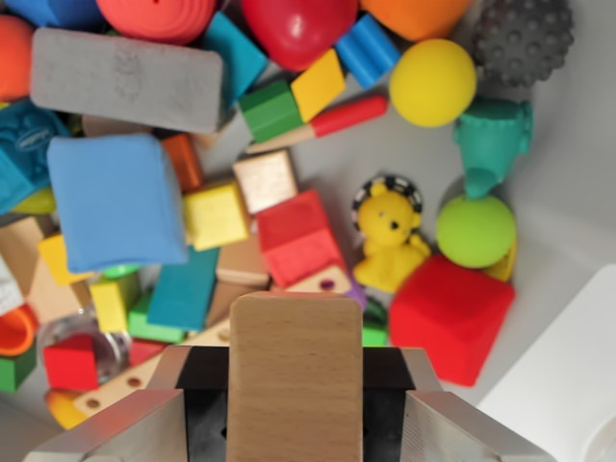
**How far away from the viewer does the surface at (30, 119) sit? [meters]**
0.333 meters

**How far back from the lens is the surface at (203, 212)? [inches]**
15.1 inches

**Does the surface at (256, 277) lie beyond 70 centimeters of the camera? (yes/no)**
no

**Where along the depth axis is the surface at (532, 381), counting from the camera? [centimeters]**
48.2 centimeters

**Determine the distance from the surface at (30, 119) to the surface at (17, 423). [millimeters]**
315 millimeters

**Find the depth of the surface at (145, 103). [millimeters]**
321 millimeters

